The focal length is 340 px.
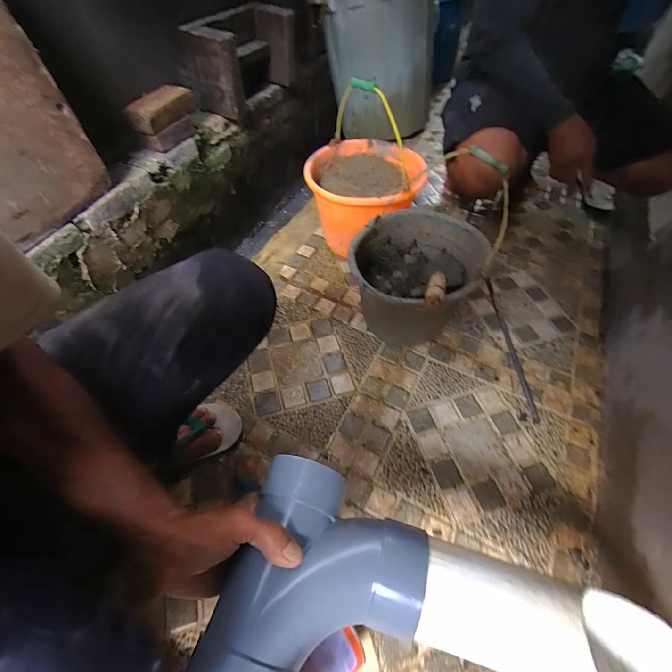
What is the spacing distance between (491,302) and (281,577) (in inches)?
30.54

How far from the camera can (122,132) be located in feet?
2.709

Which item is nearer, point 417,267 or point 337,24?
point 417,267

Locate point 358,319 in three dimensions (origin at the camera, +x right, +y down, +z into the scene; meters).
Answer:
(0.055, -0.039, 0.821)

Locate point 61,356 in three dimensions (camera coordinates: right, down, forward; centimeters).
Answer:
(-28.7, 2.2, 35.5)

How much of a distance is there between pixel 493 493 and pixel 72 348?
0.662 meters

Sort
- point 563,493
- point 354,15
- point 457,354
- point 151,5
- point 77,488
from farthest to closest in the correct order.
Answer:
point 354,15, point 151,5, point 457,354, point 563,493, point 77,488

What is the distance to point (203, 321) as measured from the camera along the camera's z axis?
0.347 m

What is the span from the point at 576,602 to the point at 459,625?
0.108 m

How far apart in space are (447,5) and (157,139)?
1.543m

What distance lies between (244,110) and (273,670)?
4.049ft

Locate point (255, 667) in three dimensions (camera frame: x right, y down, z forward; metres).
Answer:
(-0.065, 0.268, 0.273)

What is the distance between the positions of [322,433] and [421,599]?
0.358 meters

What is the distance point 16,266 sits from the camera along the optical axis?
0.225 metres

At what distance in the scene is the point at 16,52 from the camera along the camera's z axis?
0.573 m

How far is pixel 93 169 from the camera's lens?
73.2 cm

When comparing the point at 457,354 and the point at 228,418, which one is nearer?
the point at 228,418

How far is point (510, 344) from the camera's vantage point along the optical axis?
2.627 feet

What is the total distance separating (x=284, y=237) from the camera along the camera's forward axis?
3.426 ft

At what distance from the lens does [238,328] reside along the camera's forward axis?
35.7 centimetres

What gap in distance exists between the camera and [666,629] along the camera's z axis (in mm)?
344

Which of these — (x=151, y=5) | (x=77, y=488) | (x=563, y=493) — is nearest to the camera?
(x=77, y=488)

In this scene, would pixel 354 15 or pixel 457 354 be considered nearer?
pixel 457 354
